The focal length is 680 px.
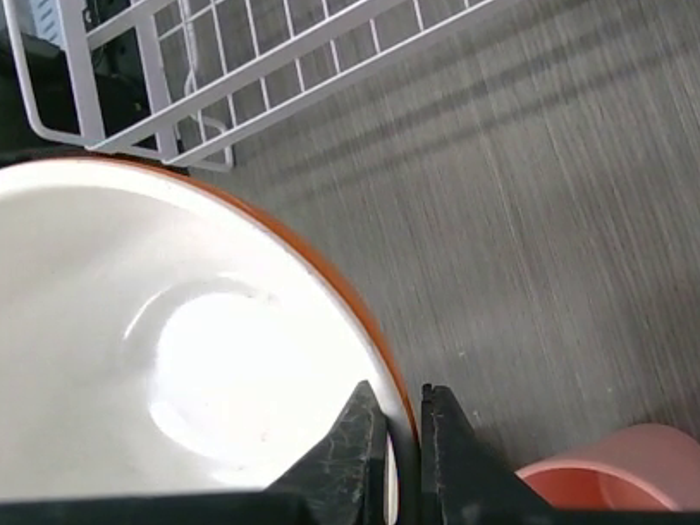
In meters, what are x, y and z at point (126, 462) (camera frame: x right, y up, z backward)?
(-0.056, -0.051, -0.173)

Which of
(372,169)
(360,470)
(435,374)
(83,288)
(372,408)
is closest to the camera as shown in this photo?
(360,470)

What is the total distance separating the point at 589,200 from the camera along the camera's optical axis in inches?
13.31

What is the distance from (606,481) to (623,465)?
0.129m

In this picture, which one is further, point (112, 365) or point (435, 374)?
point (435, 374)

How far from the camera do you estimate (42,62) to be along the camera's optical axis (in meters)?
0.424

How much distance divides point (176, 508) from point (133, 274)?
135 mm

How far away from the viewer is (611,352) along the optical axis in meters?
0.330

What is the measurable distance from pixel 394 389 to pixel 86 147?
1.127 ft

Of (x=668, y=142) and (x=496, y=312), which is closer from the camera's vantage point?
(x=668, y=142)

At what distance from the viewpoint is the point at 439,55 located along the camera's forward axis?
0.389 m

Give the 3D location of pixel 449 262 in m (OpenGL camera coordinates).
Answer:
(0.058, 0.000, -0.384)

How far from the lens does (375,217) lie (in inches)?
16.31

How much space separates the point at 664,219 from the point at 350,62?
0.692ft

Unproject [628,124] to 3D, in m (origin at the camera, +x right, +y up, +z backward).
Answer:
(0.138, 0.069, -0.327)

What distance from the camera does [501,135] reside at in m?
0.367

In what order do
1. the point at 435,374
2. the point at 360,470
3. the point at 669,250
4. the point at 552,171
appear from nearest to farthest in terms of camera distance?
1. the point at 360,470
2. the point at 669,250
3. the point at 552,171
4. the point at 435,374

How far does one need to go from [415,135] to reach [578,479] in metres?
0.212

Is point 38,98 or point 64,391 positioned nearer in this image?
point 64,391

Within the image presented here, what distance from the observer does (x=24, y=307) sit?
15.7cm

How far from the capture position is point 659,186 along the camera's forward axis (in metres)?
0.318

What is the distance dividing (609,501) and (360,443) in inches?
10.86

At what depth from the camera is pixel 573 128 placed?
343 millimetres
